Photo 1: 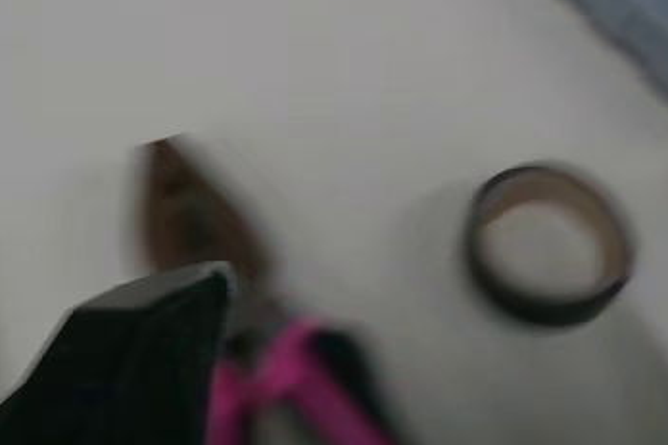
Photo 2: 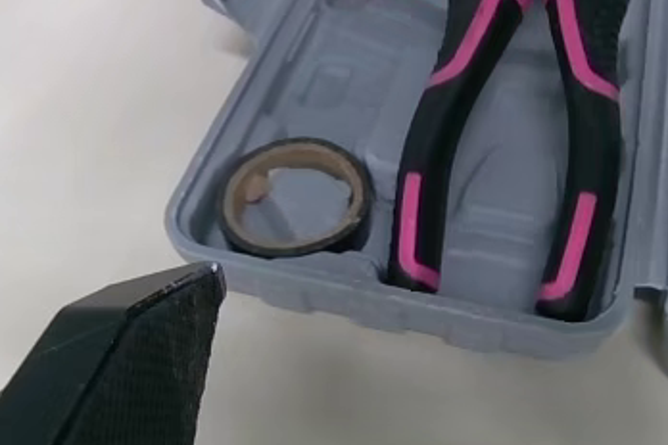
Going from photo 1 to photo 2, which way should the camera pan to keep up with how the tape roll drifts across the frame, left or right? left
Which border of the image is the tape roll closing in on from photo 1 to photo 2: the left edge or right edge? left edge
